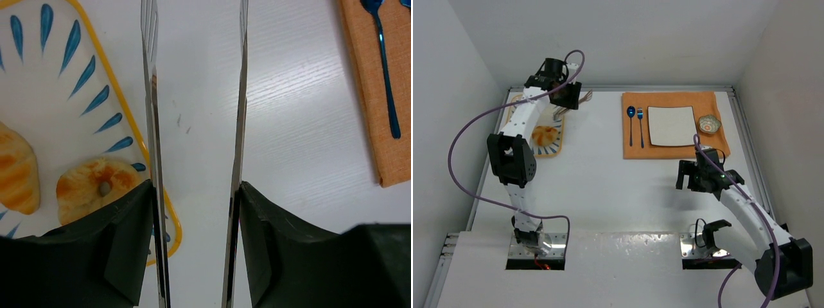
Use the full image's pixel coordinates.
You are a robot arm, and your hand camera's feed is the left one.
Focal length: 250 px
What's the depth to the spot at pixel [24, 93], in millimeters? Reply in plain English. The range from the camera to the spot at pixel [24, 93] is 296 millimeters.
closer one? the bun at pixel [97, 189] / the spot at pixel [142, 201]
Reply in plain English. Measured from the camera, the closer of the bun at pixel [97, 189] and the spot at pixel [142, 201] is the spot at pixel [142, 201].
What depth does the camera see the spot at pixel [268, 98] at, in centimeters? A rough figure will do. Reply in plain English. The z-distance from the camera to the spot at pixel [268, 98] is 31 centimeters.
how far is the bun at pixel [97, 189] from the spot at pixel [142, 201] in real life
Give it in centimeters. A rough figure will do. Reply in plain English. The spot at pixel [142, 201] and the bun at pixel [97, 189] sit about 22 centimeters from each other.
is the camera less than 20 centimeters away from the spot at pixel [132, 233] Yes.
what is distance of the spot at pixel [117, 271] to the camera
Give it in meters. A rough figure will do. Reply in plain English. Measured from the camera, the spot at pixel [117, 271] is 0.09 meters away.
